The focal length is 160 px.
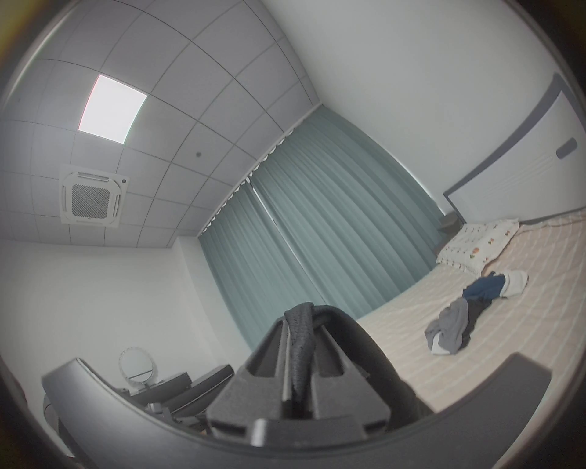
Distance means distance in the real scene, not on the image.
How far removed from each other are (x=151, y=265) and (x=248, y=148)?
2.56 meters

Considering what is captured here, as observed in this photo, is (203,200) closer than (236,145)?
No

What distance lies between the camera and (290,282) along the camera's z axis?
6.702 ft

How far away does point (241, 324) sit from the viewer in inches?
92.91

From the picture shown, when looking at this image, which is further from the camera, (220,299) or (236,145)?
(220,299)

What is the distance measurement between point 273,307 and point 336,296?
0.93 metres

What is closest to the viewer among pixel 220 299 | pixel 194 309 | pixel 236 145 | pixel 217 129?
pixel 217 129

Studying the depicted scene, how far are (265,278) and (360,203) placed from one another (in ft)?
5.32

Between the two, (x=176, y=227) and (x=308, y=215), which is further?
(x=176, y=227)

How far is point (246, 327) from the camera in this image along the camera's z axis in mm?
2313

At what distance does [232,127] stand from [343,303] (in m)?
2.52

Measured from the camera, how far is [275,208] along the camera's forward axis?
7.263ft

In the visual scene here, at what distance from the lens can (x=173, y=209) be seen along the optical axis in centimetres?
209.4

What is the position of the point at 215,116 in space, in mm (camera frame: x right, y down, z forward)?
(-876, -1334, 1415)

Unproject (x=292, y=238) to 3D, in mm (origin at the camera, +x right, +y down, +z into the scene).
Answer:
(-4, 50, 2068)

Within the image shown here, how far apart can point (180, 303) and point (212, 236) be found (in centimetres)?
132.6

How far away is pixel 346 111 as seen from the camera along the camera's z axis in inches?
63.56

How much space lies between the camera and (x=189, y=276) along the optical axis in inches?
92.01

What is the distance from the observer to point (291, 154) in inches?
85.00

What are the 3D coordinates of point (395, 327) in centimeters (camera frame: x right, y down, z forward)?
(65.5, 59.6, 81.5)

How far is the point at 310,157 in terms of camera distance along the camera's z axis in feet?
6.65

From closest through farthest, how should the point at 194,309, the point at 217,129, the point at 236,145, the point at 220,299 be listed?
the point at 217,129 → the point at 236,145 → the point at 194,309 → the point at 220,299

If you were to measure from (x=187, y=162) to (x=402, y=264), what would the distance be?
2817 millimetres
